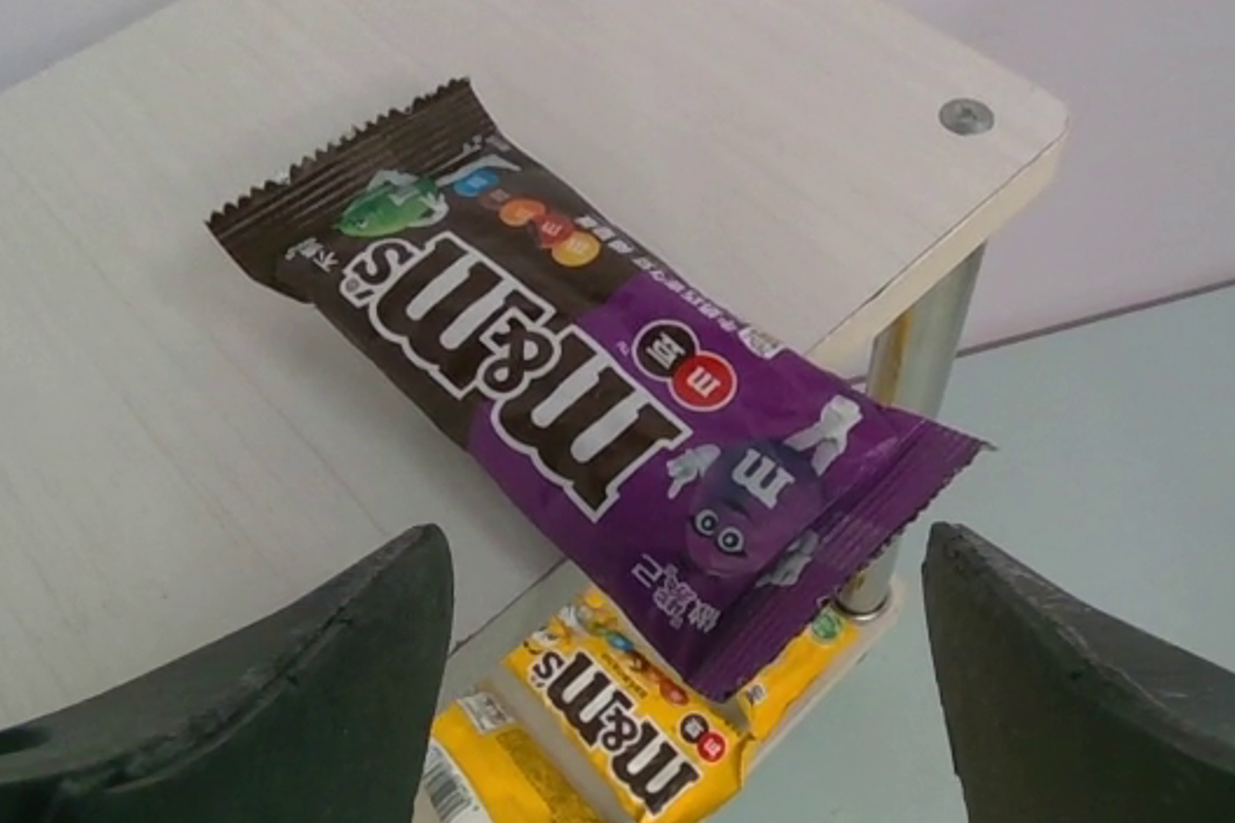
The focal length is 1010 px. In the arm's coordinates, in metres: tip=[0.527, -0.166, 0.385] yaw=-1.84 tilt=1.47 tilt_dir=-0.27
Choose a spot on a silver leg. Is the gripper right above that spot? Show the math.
Silver leg: at (915, 349)
Going straight down, the gripper lands at: (691, 578)
Gap right in the image ≈ 0.061 m
Gap up in the image ≈ 0.110 m
Image right, in the arm's axes = (cos(yaw), sin(yaw)) = (cos(-1.84), sin(-1.84)) = (-0.266, -0.964)
Image up, in the arm's axes = (-sin(yaw), cos(yaw)) = (0.964, -0.266)
Move = gap right × image right + gap up × image up = 0.061 × (-0.266, -0.964) + 0.110 × (0.964, -0.266) = (0.090, -0.088) m
Goal = tip + move = (0.527, -0.166) + (0.090, -0.088) = (0.617, -0.254) m
Length of the move = √(0.090² + (-0.088)²) = 0.126 m
Lined up (within 0.02 m)? 0.126 ≥ 0.02, so no
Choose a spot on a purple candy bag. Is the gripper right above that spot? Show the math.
Purple candy bag: at (688, 454)
Going straight down, the gripper lands at: (691, 578)
Gap right in the image ≈ 0.000 m
Gap up in the image ≈ 0.021 m
Image right, in the arm's axes = (cos(yaw), sin(yaw)) = (cos(-1.84), sin(-1.84)) = (-0.266, -0.964)
Image up, in the arm's axes = (-sin(yaw), cos(yaw)) = (0.964, -0.266)
Move = gap right × image right + gap up × image up = 0.000 × (-0.266, -0.964) + 0.021 × (0.964, -0.266) = (0.020, -0.006) m
Goal = tip + move = (0.527, -0.166) + (0.020, -0.006) = (0.547, -0.172) m
Length of the move = √(0.020² + (-0.006)²) = 0.021 m
Lined up (within 0.02 m)? 0.021 ≥ 0.02, so no
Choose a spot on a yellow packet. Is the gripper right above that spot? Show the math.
Yellow packet: at (653, 737)
Going straight down, the gripper lands at: (691, 578)
Gap right in the image ≈ -0.030 m
Gap up in the image ≈ 0.056 m (as if seen from straight overhead; perspective puts the point's pixel below the landing spot)
Image right, in the arm's axes = (cos(yaw), sin(yaw)) = (cos(-1.84), sin(-1.84)) = (-0.266, -0.964)
Image up, in the arm's axes = (-sin(yaw), cos(yaw)) = (0.964, -0.266)
Move = gap right × image right + gap up × image up = -0.030 × (-0.266, -0.964) + 0.056 × (0.964, -0.266) = (0.062, 0.014) m
Goal = tip + move = (0.527, -0.166) + (0.062, 0.014) = (0.589, -0.152) m
Length of the move = √(0.062² + 0.014²) = 0.064 m
Lined up (within 0.02 m)? 0.064 ≥ 0.02, so no
